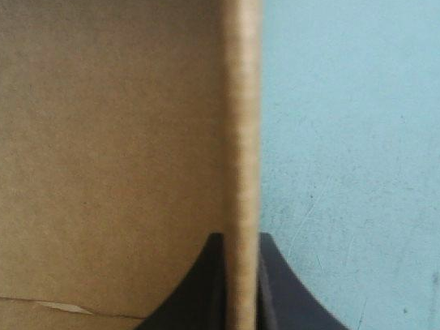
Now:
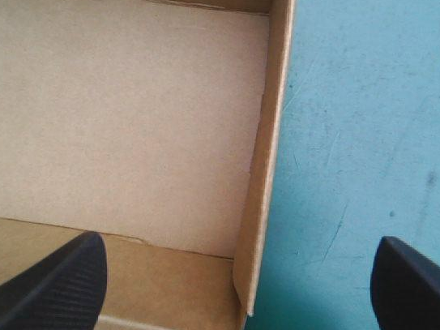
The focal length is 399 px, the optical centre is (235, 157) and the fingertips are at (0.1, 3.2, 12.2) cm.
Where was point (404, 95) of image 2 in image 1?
[406, 206]
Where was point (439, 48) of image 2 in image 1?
[430, 168]
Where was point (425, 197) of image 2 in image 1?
[433, 295]
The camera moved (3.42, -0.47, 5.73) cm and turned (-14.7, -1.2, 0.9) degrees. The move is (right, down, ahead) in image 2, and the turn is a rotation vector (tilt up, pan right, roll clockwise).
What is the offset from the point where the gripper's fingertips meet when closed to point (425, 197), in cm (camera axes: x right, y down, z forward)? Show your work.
Match in image 1: (433, 295)
Lens distortion: small
With the camera's turn undone = (433, 295) rotated by (14.7, 1.2, -0.9) degrees = (434, 185)
Shift in y = 185 - 197 = -12 px
Pixels from centre = 185 - 157 = 28 px
Depth = (focal length * move down - pixels from centre * move ahead) / shift = (399 * (-0.47) - 28 * 5.73) / (-12) = (-187.53 - 160.44) / (-12) = -347.97 / (-12) = 29.0 cm
Right of the camera = (x - centre x) * depth / focal length = (425 - 235) * 29.0 / 399 = 13.8 cm
Down from the camera = (y - centre y) * depth / focal length = (197 - 157) * 29.0 / 399 = 2.9 cm
Offset = (right, down, depth) - fingertips = (13.8, 2.9, 29.0) - (0.1, 3.2, 12.2) = (13.7, -0.3, 16.8) cm
Is that point where the fingertips would close? no
